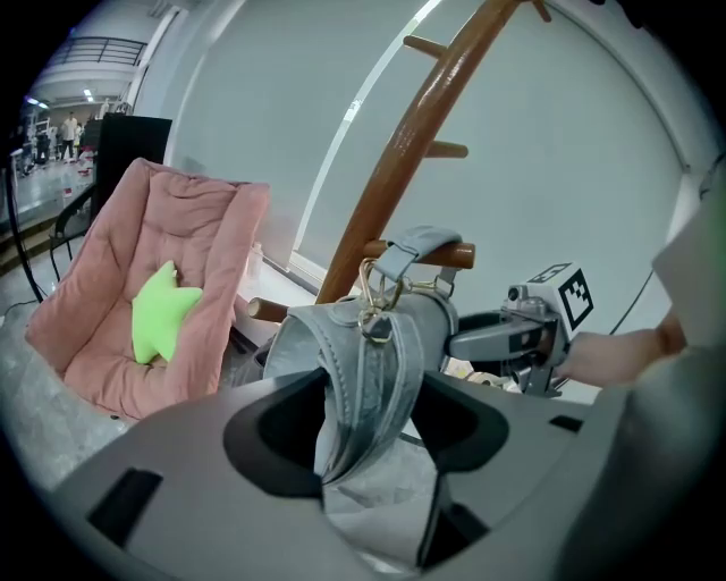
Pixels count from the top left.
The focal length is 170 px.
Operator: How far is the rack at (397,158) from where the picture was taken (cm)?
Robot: 11.8 centimetres
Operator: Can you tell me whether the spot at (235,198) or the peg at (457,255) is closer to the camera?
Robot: the peg at (457,255)
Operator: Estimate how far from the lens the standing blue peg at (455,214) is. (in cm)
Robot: I can't tell, because I don't see any standing blue peg.
